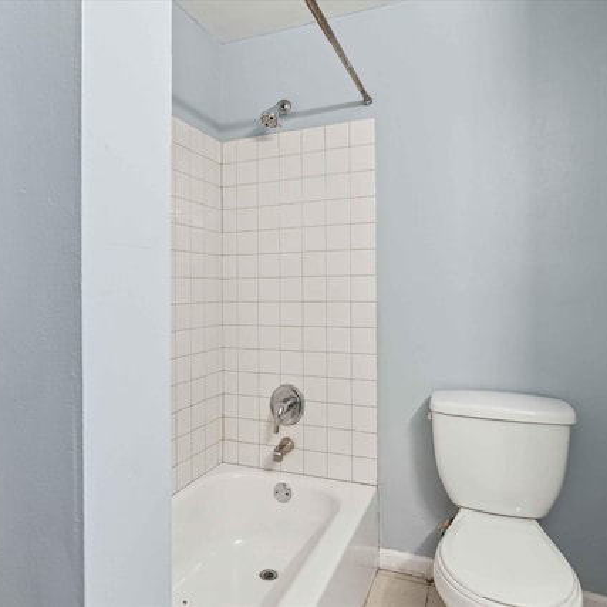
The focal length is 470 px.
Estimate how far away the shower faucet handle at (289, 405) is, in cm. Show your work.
Endpoints: (278, 386), (278, 432)
Real span ≈ 20.1 cm
Span in the image = 432 - 386 = 46 px
Distance = focal length * real span / span in the image = 470 * 20.1 / 46 = 205.4 cm
